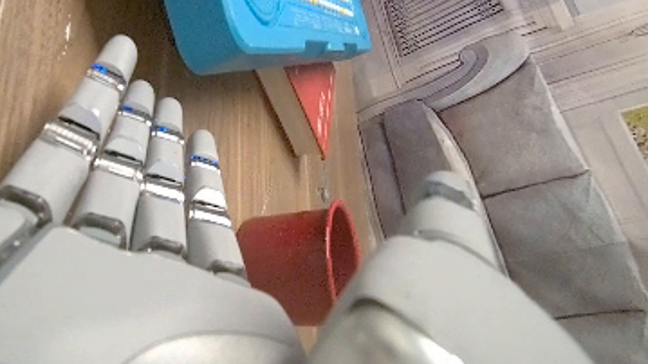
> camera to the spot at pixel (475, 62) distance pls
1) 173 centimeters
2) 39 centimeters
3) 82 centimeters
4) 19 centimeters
3)
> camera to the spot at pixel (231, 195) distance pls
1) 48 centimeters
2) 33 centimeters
2)
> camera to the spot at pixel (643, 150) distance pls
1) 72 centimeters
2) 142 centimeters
1)
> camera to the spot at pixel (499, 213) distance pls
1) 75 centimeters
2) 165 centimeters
1)
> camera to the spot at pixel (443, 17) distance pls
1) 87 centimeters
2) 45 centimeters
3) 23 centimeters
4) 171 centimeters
1)
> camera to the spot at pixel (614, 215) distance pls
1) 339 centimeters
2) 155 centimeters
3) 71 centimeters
3)
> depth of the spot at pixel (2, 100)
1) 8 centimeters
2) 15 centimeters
2)
